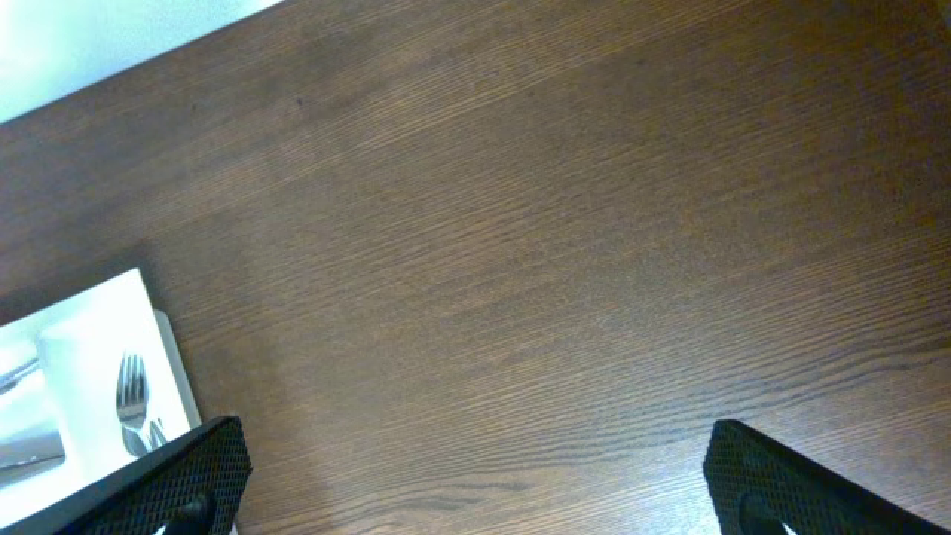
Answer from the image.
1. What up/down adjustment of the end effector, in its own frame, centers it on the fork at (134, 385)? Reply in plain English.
In the gripper's frame, the vertical correction needed to align with the fork at (134, 385) is 162 millimetres down.
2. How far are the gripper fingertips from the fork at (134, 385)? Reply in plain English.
The distance from the fingertips to the fork at (134, 385) is 373 millimetres.
